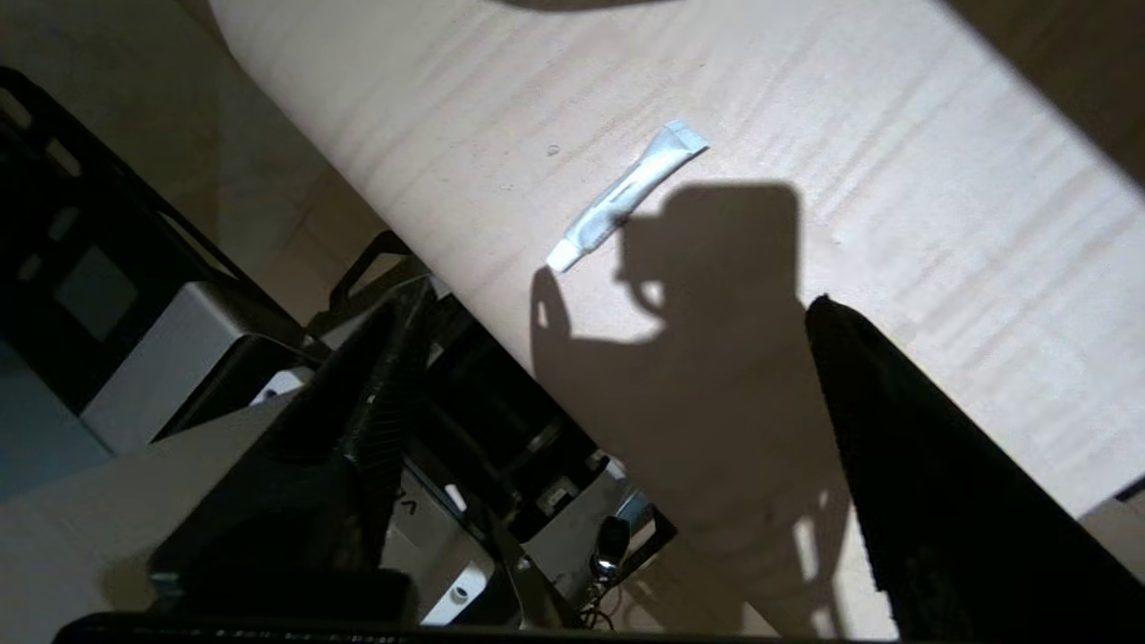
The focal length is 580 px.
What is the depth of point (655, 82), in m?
0.219
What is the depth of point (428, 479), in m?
0.394
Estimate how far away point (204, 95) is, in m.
1.122
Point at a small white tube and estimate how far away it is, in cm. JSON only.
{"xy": [677, 144], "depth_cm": 22.0}
